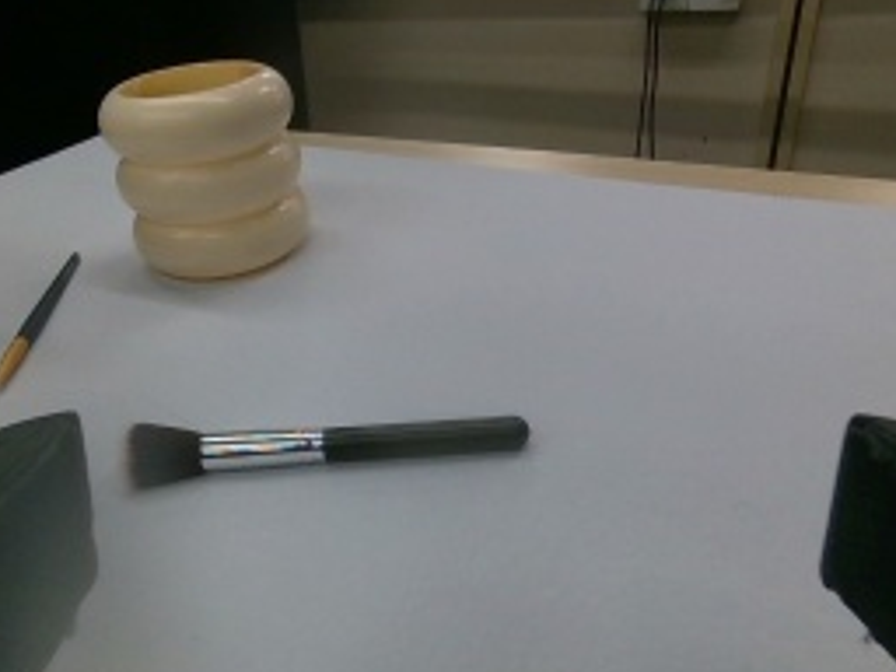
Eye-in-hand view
Prompt: Facing the same way as the lens, would the cream ribbed holder at (194, 117) be off to your left or right?
[a] right
[b] left
Response: b

Prompt: Should someone behind the camera, looking the same way, grab the cream ribbed holder at (194, 117) with their left or right hand to avoid reaching across their body?
[a] right
[b] left
Response: b

